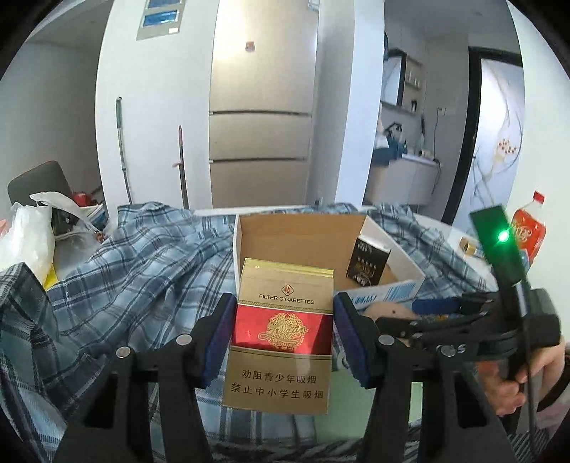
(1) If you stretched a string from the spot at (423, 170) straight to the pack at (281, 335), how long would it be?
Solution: 183.3cm
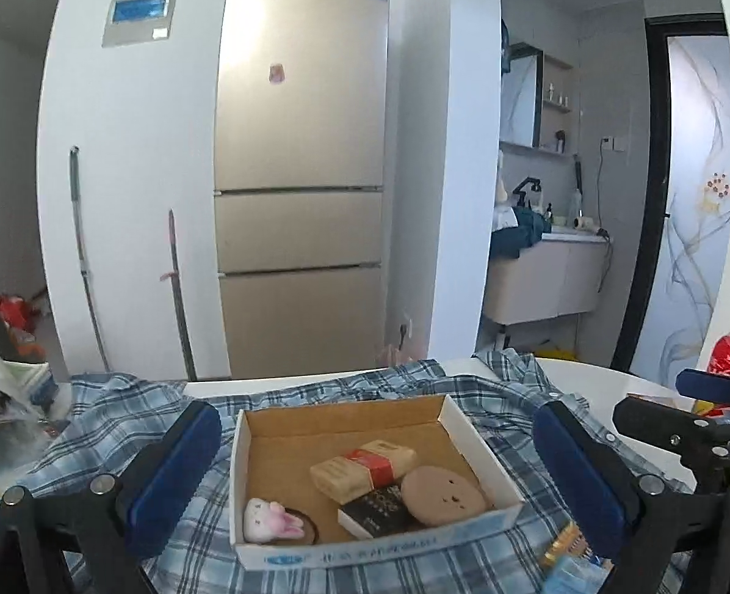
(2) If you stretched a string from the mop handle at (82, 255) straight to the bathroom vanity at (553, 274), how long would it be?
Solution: 211.6cm
